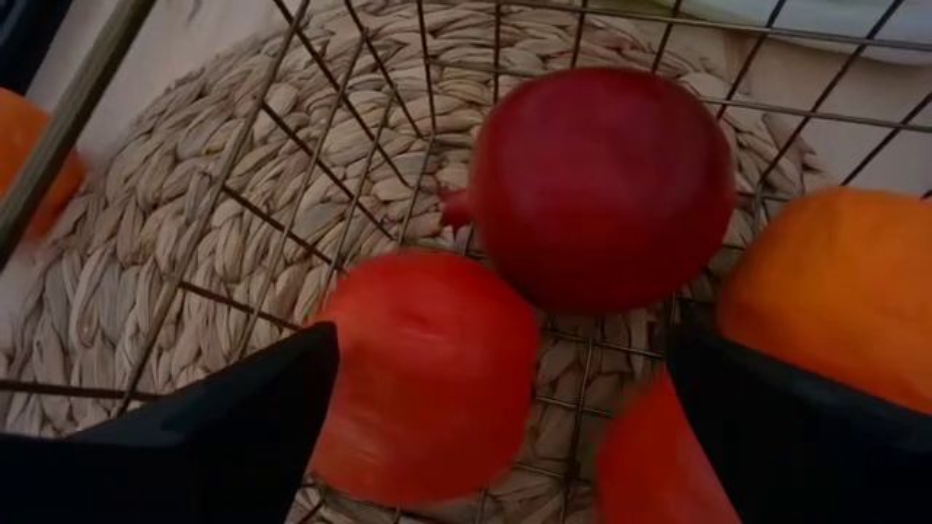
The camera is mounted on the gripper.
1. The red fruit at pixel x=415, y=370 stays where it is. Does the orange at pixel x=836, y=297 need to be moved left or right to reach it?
Left
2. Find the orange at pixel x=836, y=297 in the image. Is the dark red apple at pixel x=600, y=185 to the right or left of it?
Left
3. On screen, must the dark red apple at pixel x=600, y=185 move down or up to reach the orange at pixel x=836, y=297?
Down
